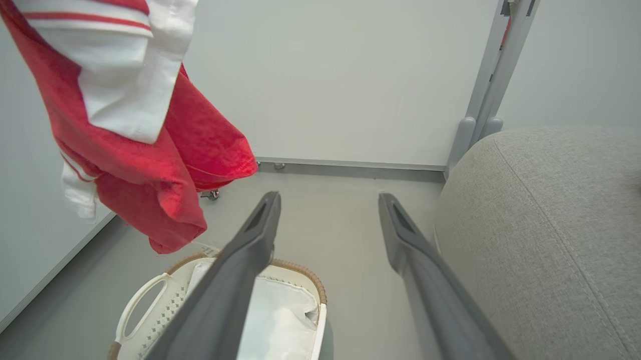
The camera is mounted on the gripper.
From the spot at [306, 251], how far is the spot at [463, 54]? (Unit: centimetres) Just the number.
59

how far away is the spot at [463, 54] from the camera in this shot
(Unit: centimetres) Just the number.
54

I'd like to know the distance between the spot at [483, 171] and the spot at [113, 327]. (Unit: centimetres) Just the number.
77

